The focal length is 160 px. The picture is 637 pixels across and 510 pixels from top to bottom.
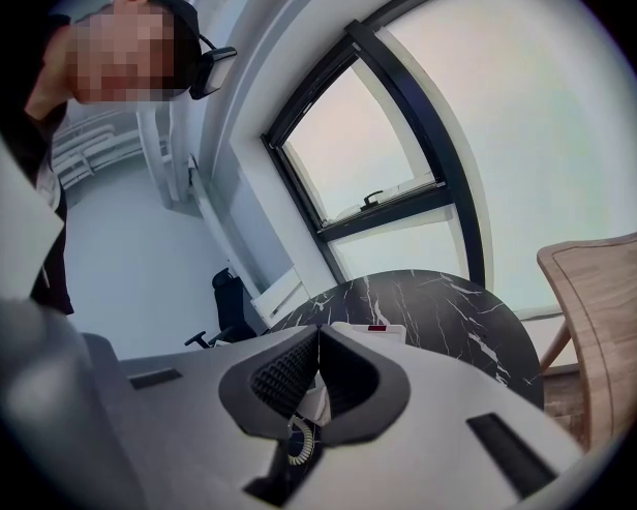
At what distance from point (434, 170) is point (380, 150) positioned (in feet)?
0.976

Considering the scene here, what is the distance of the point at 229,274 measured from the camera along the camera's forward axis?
146.8cm

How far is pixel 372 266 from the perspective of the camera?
105.7 centimetres

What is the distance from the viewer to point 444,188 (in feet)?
1.704

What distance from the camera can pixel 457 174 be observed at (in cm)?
43.6

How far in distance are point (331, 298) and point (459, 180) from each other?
2.293 feet

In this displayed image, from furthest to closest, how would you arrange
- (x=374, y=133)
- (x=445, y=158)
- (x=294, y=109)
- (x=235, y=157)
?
1. (x=235, y=157)
2. (x=294, y=109)
3. (x=374, y=133)
4. (x=445, y=158)

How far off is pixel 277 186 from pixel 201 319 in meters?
1.575

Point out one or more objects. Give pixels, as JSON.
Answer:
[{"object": "coiled cord", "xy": [306, 443]}]

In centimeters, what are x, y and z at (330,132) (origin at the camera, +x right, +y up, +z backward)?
(6.8, 71.5, -77.6)

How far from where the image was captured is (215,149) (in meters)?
1.043

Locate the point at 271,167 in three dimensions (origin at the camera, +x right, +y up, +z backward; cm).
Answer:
(-34.7, 64.6, -103.5)

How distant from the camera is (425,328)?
0.935ft

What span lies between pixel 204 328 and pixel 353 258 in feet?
5.594

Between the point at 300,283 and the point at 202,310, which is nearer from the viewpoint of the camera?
the point at 300,283

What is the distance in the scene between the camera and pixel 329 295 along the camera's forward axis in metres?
0.663

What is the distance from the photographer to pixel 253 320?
1.396 meters

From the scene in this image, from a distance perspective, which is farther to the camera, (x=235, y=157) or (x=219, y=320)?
(x=219, y=320)
